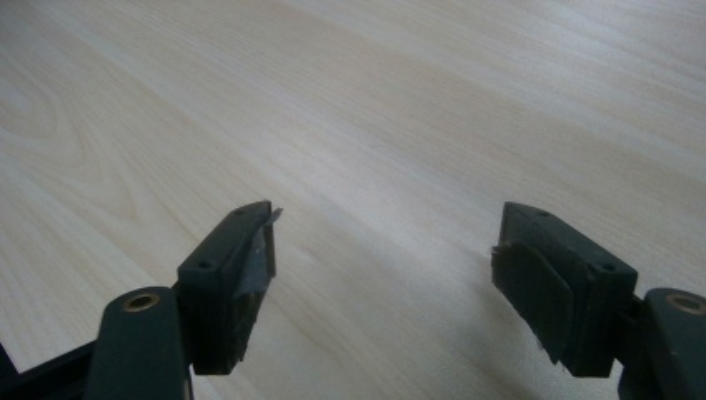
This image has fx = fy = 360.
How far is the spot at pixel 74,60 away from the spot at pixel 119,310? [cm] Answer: 20.9cm
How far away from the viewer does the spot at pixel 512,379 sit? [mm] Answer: 107mm
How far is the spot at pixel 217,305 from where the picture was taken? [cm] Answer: 6.4cm
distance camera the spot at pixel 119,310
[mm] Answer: 60mm
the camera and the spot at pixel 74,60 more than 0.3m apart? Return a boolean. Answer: false
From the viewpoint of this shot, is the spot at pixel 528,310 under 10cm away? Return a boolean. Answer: true
